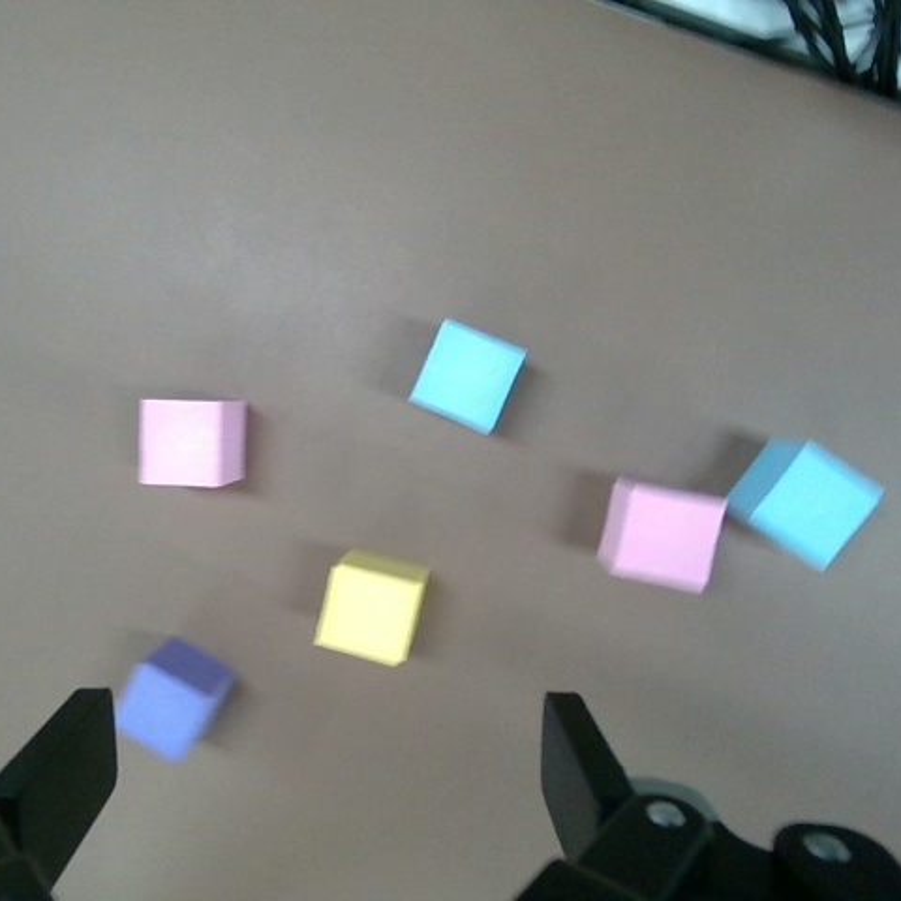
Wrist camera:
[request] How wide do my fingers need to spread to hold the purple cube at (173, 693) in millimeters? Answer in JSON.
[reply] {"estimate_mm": 70}
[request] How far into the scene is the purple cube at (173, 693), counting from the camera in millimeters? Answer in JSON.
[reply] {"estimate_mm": 548}
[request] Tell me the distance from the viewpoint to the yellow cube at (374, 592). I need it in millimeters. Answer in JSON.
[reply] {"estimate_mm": 519}
